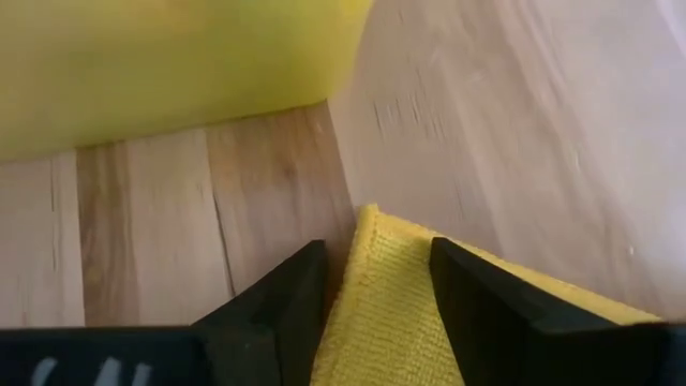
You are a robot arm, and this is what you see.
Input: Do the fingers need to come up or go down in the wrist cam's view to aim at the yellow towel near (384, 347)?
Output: down
